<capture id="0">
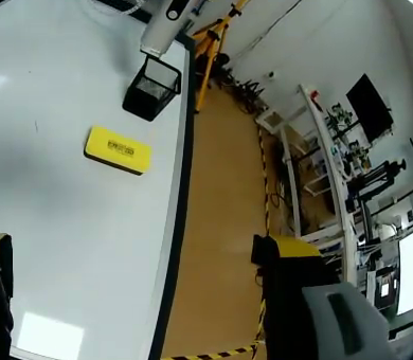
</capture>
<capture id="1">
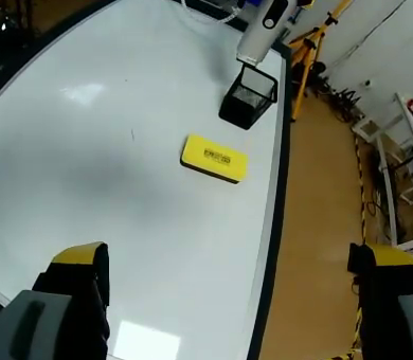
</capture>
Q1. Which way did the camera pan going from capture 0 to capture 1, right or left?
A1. left

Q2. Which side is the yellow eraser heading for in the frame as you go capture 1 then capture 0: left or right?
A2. left

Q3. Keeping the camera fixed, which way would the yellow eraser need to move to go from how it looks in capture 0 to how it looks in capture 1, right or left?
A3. right

